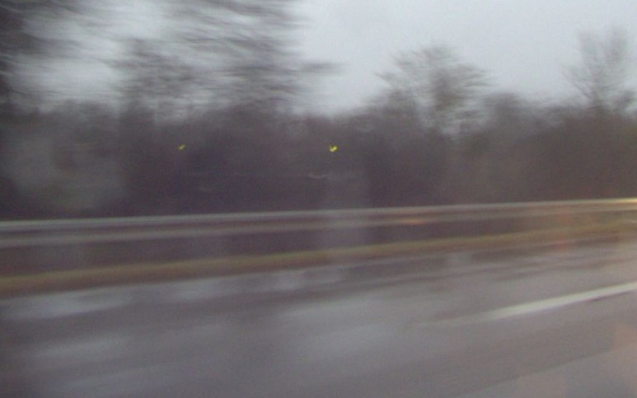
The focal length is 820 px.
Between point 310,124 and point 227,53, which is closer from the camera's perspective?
point 227,53

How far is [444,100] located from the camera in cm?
4124

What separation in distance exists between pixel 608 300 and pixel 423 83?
119ft

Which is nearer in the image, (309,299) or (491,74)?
(309,299)

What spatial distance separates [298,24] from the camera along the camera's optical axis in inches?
879

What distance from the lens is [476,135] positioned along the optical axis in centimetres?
3981

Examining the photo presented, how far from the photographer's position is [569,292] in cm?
1006

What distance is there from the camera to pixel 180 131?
3599 centimetres

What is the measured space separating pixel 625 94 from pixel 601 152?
4754 mm

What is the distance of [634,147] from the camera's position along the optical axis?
1702 inches

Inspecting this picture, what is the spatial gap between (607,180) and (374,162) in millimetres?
12117

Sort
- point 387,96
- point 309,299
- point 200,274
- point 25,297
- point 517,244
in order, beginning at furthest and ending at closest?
1. point 387,96
2. point 517,244
3. point 309,299
4. point 200,274
5. point 25,297

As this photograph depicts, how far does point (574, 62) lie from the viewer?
42240mm

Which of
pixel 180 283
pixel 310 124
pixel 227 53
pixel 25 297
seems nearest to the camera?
pixel 25 297

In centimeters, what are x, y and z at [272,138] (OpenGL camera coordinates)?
(-215, 268, -3707)

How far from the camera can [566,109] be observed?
41070mm

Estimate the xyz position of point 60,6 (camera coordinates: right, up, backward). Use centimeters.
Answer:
(-705, 507, -2161)

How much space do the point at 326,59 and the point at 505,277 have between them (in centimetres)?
1285

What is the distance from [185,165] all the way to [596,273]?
26332mm

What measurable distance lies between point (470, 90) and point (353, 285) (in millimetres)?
31433

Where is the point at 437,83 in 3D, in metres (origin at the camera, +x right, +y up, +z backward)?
(6.53, 6.18, -45.85)

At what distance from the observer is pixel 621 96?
44.7 meters

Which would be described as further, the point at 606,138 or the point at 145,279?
the point at 606,138
